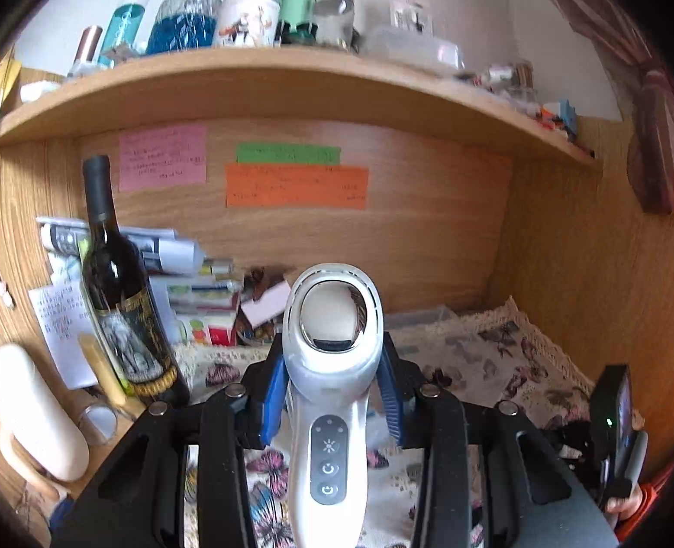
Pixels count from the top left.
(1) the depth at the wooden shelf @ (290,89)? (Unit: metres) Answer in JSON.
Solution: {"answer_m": 0.176}
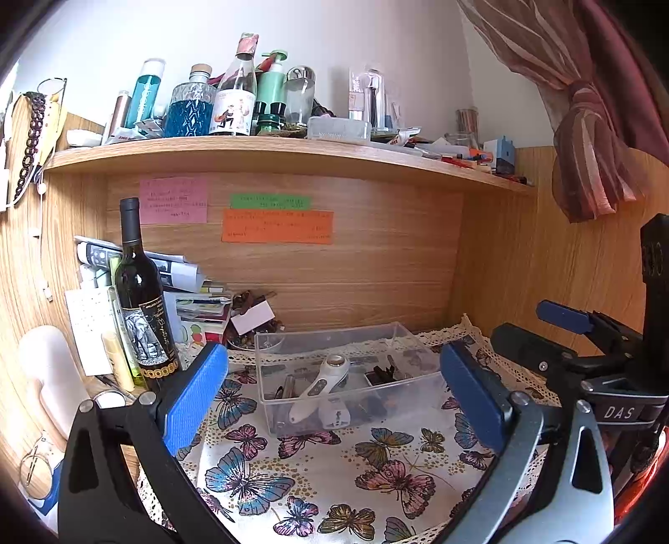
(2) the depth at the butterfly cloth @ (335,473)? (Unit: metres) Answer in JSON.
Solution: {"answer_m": 0.223}
